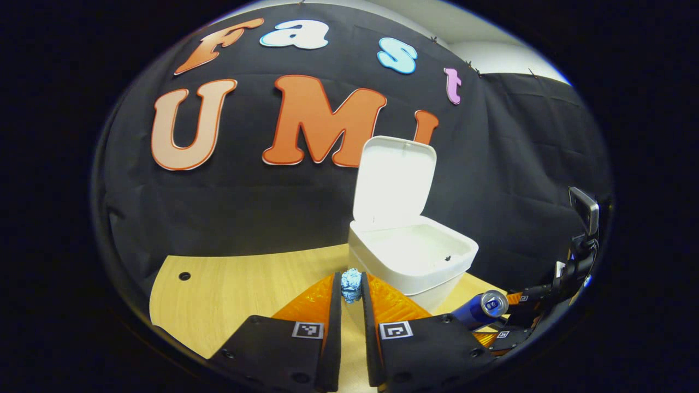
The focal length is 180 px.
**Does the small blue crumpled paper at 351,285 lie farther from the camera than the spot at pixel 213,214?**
no

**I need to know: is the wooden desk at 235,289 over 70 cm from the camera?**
no

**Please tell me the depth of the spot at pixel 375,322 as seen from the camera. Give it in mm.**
Roughly 71 mm.

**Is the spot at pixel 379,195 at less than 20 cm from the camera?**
no

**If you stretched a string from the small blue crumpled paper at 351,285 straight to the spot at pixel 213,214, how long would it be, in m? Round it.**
Best guess: 0.53 m.

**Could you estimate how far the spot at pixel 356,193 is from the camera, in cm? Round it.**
About 34 cm from the camera.

